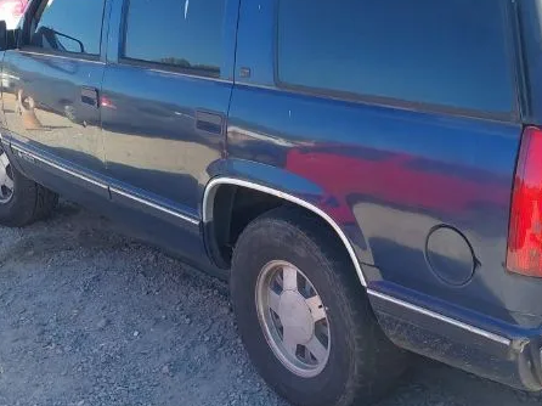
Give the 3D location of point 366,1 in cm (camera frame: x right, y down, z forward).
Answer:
(32, -68, 270)

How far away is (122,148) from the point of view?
13.0 feet

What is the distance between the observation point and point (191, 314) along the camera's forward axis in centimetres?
426

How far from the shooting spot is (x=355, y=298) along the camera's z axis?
114 inches

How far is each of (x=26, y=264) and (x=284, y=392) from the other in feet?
7.69

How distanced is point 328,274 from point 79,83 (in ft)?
6.36

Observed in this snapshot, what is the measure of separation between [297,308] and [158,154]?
1.00 m

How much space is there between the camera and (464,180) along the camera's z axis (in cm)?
236

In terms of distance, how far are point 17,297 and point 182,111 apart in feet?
5.95

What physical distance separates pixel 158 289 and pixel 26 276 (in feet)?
2.86

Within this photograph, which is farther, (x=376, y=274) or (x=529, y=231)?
(x=376, y=274)

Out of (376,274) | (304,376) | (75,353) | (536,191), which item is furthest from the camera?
(75,353)

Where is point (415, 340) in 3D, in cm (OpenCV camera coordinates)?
(48, 46, 269)

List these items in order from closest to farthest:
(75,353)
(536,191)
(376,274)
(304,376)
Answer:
(536,191) < (376,274) < (304,376) < (75,353)

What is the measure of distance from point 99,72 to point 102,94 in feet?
0.41

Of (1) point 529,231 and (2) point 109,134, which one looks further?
(2) point 109,134

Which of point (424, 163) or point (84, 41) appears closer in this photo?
point (424, 163)

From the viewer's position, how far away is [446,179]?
7.87 ft

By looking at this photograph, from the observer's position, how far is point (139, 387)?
3660 mm

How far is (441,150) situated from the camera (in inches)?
94.7

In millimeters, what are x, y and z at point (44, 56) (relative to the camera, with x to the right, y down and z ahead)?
(-1228, -800, 4539)

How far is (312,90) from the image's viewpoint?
2884 mm

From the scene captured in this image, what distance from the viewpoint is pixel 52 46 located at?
4.53m
